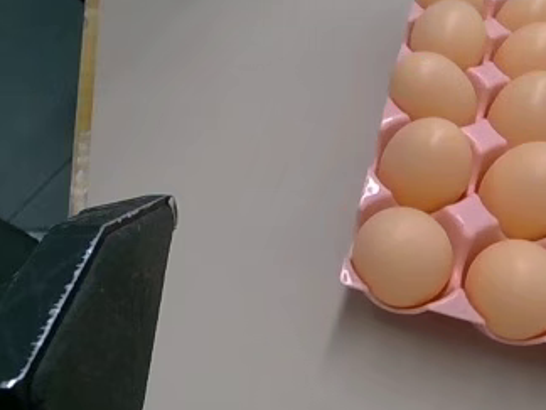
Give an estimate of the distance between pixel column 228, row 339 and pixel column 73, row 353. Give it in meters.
Roughly 0.204 m in a straight line.

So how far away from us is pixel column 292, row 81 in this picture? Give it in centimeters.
Depth: 37.1 cm.

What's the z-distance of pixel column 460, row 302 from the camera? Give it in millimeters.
The depth is 253 mm.

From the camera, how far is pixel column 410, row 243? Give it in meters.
I'd say 0.253 m.

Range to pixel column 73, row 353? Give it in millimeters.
About 66 mm from the camera.

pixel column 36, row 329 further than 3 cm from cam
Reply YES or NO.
YES

